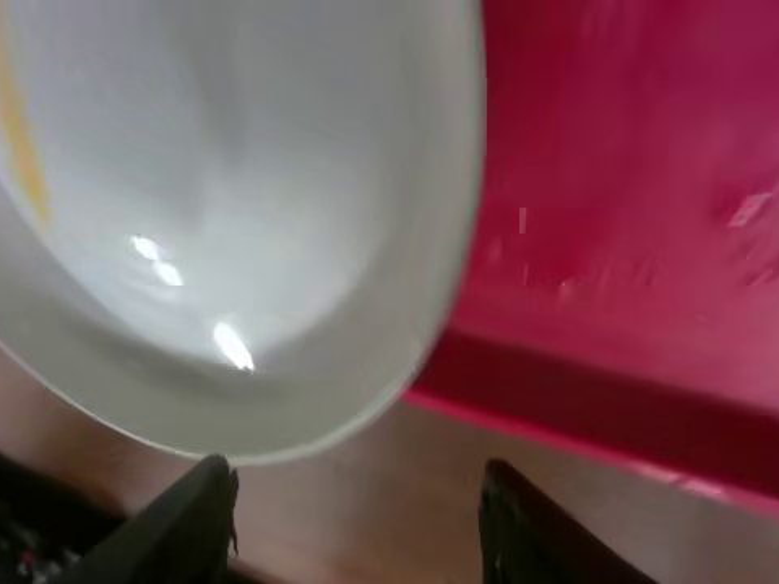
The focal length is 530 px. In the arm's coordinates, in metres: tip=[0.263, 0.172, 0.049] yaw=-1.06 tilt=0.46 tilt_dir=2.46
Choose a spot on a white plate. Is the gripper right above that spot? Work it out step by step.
White plate: at (174, 171)
Where the gripper would land: (441, 319)
Error right in the image ≈ -0.074 m
Error up in the image ≈ 0.029 m
Image right, in the arm's axes = (cos(yaw), sin(yaw)) = (cos(-1.06), sin(-1.06)) = (0.489, -0.872)
Image up, in the arm's axes = (-sin(yaw), cos(yaw)) = (0.872, 0.489)
Move = error right · image right + error up · image up = -0.074 · (0.489, -0.872) + 0.029 · (0.872, 0.489) = (-0.011, 0.079) m
Target = tip + move = (0.263, 0.172) + (-0.011, 0.079) = (0.252, 0.251) m
Distance to move = √((-0.011)² + 0.079²) = 0.080 m
Lined up (within 0.02 m)? 0.080 ≥ 0.02, so no
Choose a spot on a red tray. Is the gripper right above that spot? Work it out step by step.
Red tray: at (658, 343)
Where the gripper would land: (441, 319)
Error right in the image ≈ 0.048 m
Error up in the image ≈ 0.008 m (as if seen from straight overhead; perspective puts the point's pixel below the landing spot)
Image right, in the arm's axes = (cos(yaw), sin(yaw)) = (cos(-1.06), sin(-1.06)) = (0.489, -0.872)
Image up, in the arm's axes = (-sin(yaw), cos(yaw)) = (0.872, 0.489)
Move = error right · image right + error up · image up = 0.048 · (0.489, -0.872) + 0.008 · (0.872, 0.489) = (0.030, -0.038) m
Target = tip + move = (0.263, 0.172) + (0.030, -0.038) = (0.293, 0.134) m
Distance to move = √(0.030² + (-0.038)²) = 0.048 m
Lined up (within 0.02 m)? 0.048 ≥ 0.02, so no
